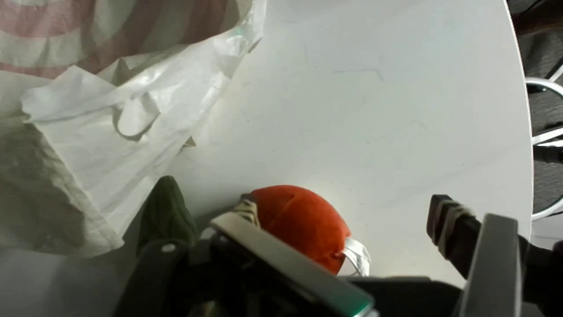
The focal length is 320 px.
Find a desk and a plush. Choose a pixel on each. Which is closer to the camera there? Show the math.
Desk: at (360, 131), depth ~ 25.5 cm
Plush: at (303, 224), depth ~ 19.7 cm
Comparison: 19.7 < 25.5
Answer: plush
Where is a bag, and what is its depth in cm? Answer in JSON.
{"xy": [132, 97], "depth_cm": 15.1}
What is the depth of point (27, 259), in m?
0.251
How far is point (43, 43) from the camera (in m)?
0.246
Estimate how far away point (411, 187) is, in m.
0.259
